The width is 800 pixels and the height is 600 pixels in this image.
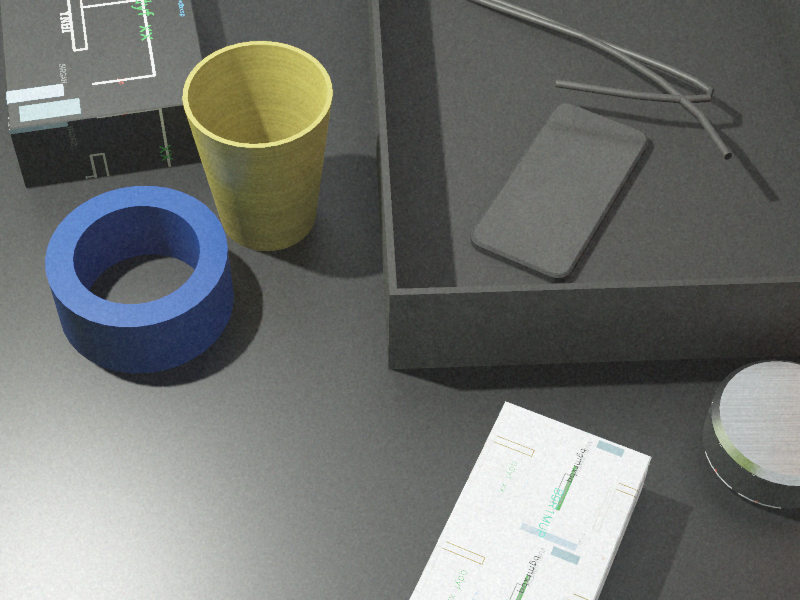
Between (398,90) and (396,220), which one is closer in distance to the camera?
(396,220)

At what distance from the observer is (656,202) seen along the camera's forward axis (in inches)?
37.63

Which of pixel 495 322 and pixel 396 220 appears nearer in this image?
pixel 495 322

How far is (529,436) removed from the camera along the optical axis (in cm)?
80.6

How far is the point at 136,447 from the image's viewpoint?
840 millimetres

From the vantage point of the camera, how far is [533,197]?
3.104 ft

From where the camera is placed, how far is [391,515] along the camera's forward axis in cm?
81.6

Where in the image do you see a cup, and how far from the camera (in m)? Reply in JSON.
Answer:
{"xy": [261, 111], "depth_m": 0.921}

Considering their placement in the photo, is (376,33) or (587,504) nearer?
(587,504)

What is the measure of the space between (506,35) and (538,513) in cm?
41.3

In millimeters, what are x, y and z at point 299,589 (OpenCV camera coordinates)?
(-55, 159, 787)

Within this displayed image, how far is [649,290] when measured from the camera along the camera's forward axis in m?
0.82

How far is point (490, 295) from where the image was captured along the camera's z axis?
2.693 ft

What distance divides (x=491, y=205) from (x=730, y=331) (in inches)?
7.04

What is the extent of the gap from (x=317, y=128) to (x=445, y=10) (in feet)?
0.85

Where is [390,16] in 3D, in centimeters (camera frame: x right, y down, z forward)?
(-0.7, -20.9, 106.1)

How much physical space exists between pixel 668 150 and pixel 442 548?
36.1 cm

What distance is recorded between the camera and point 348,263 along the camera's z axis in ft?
3.03
